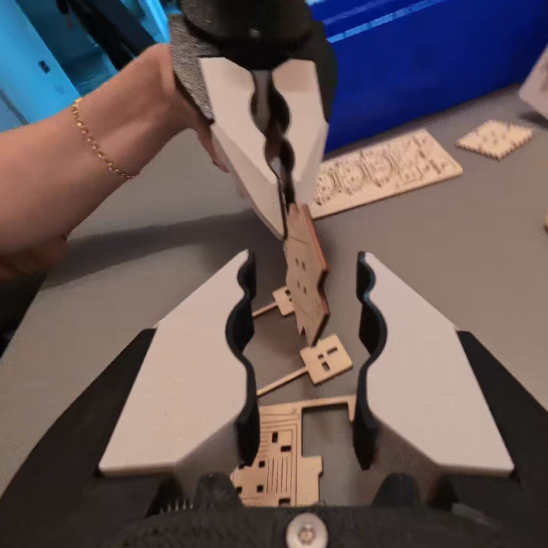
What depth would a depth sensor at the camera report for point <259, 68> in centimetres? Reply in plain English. Point <259, 68> lies at roughly 21.7 centimetres from the camera.
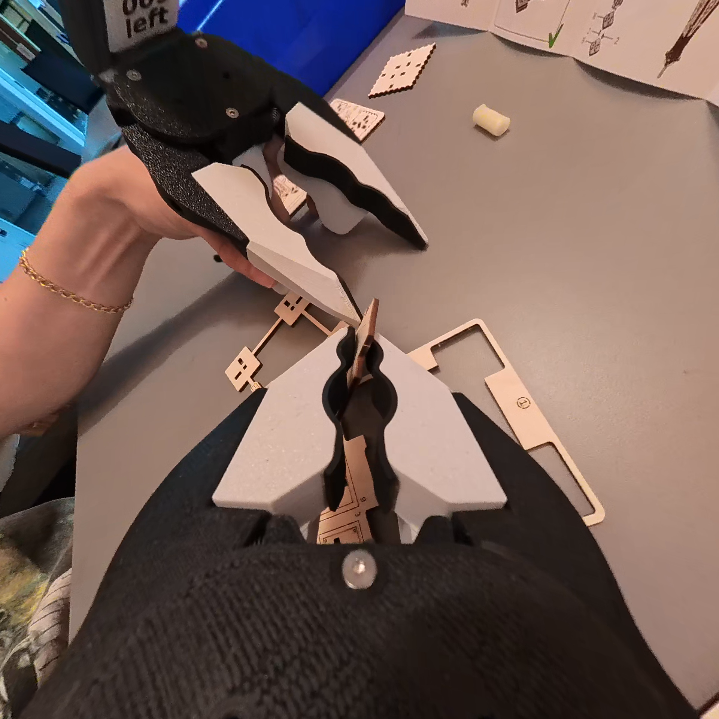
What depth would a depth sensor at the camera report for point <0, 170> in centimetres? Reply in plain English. Point <0, 170> lies at roughly 376.3 centimetres from the camera.
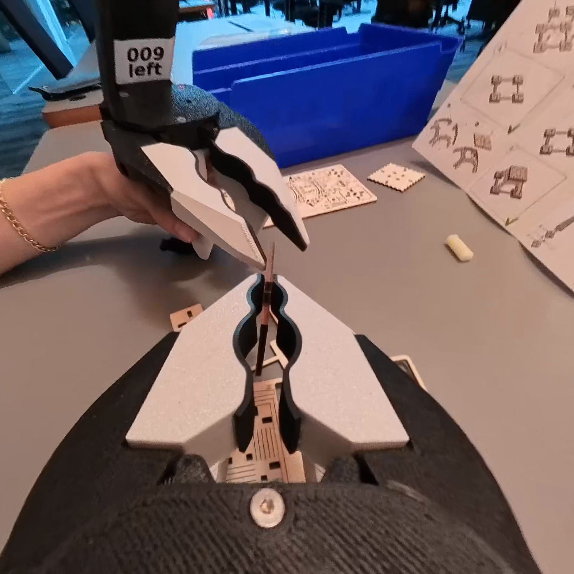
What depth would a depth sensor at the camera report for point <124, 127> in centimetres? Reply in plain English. Point <124, 127> lies at roughly 18.0 centimetres from the camera.
